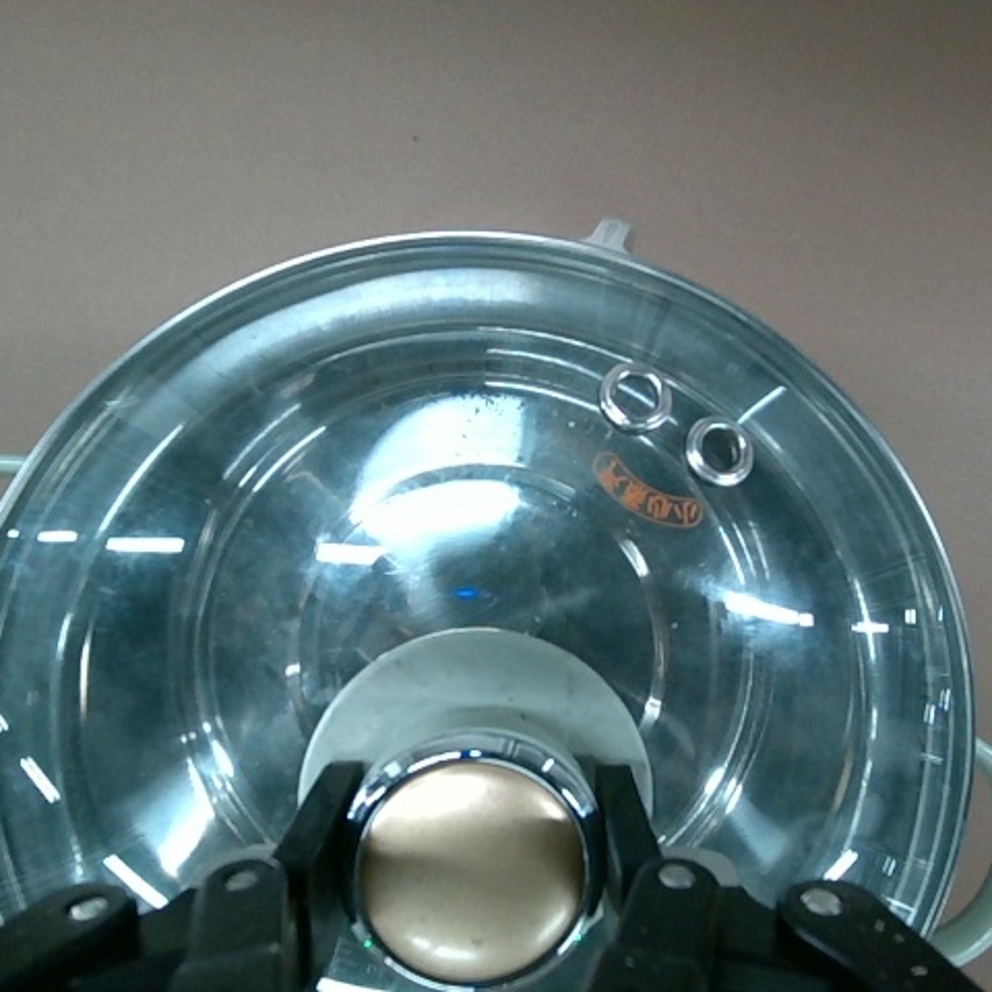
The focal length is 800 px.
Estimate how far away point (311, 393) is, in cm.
19.8
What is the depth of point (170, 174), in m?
0.310
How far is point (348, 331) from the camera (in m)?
0.191
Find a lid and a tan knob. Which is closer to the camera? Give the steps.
Lid: at (393, 443), depth ≈ 20.3 cm
Tan knob: at (472, 852), depth ≈ 13.7 cm
Comparison: 13.7 < 20.3
Closer: tan knob
